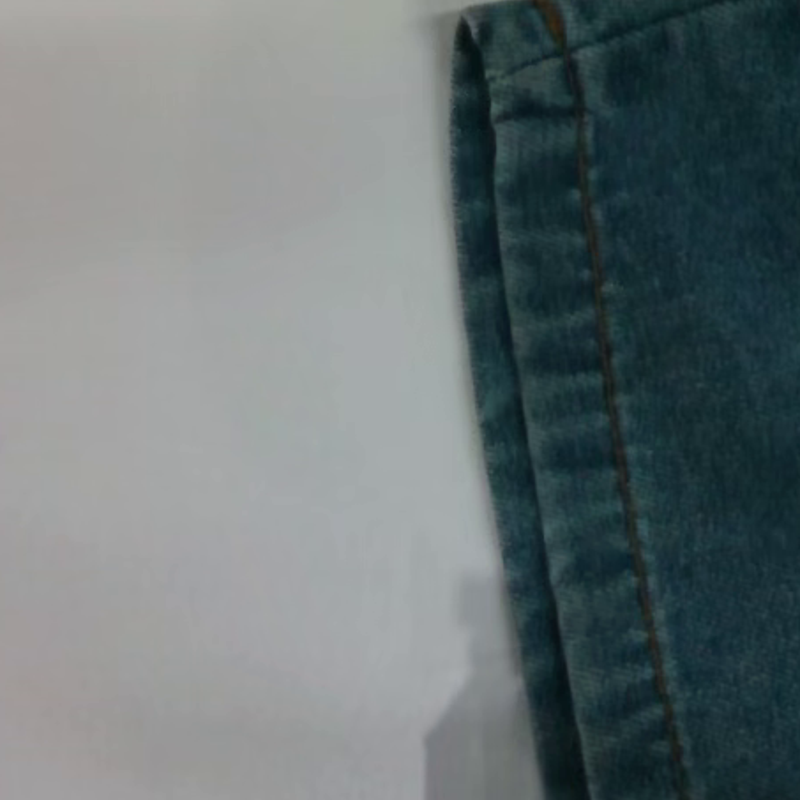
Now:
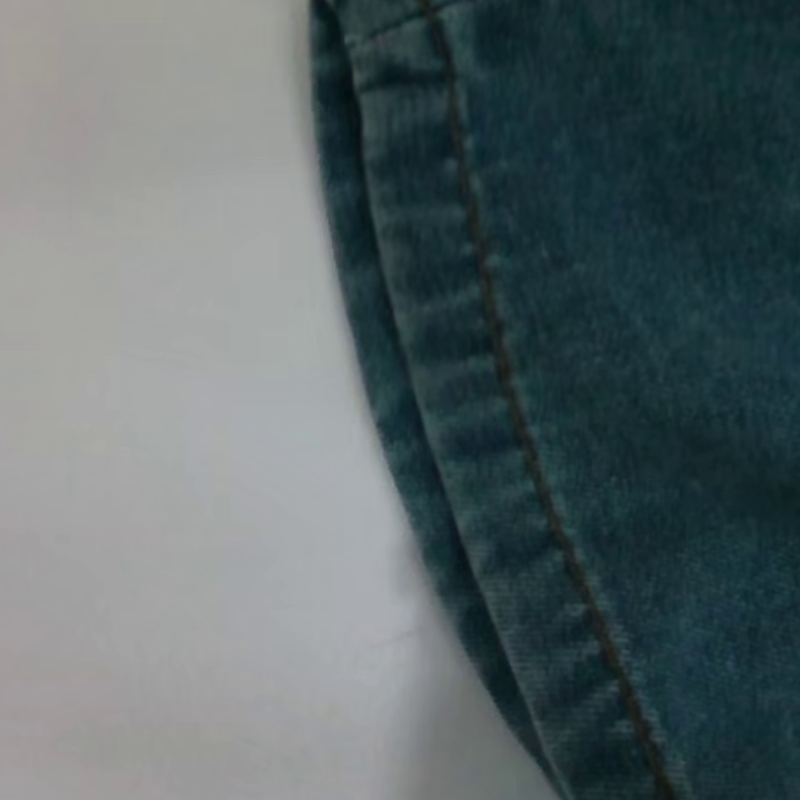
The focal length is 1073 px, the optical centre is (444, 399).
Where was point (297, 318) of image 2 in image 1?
[417, 326]
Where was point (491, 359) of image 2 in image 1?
[599, 377]
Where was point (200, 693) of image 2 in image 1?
[297, 672]
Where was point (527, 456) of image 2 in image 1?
[620, 477]
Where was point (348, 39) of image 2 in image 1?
[489, 73]
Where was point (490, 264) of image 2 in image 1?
[605, 290]
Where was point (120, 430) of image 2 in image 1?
[246, 417]
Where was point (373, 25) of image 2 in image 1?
[513, 62]
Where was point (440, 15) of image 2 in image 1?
[575, 55]
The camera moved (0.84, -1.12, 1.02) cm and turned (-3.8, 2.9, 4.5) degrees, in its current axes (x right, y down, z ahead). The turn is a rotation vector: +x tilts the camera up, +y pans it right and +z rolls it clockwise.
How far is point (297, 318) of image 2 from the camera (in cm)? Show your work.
Same point in image 1: (417, 326)
Lens distortion: small
Without the rotation = (417, 326) rotated by (3.8, -2.9, -4.5) degrees = (354, 258)
Parallax in y = 258 - 318 = -60 px
Pixels from centre = 258 - 399 = -141 px
Depth = (focal length * move down - pixels from centre * move ahead) / parallax = (1073 * (-1.12) - (-141) * 1.02) / (-60) = (-1201.76 - (-143.82)) / (-60) = -1057.94 / (-60) = 17.6 cm
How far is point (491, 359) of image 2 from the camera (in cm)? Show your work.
Same point in image 1: (599, 377)
Lens distortion: small
Without the rotation = (599, 377) rotated by (3.8, -2.9, -4.5) degrees = (539, 296)
Parallax in y = 296 - 359 = -63 px
Pixels from centre = 296 - 399 = -103 px
Depth = (focal length * move down - pixels from centre * move ahead) / parallax = (1073 * (-1.12) - (-103) * 1.02) / (-63) = (-1201.76 - (-105.06)) / (-63) = -1096.7 / (-63) = 17.4 cm
